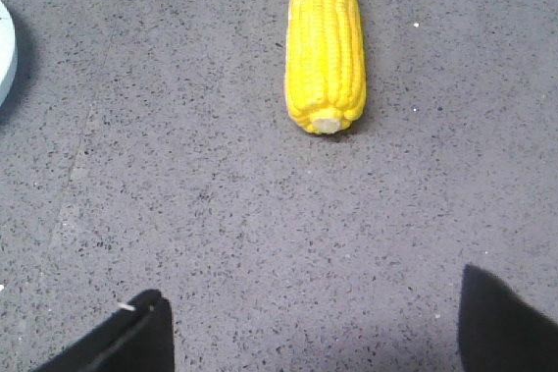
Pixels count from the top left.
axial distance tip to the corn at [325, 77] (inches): 7.8
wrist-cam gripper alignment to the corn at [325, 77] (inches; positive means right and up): [0.2, 1.2]
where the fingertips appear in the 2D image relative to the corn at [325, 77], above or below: below
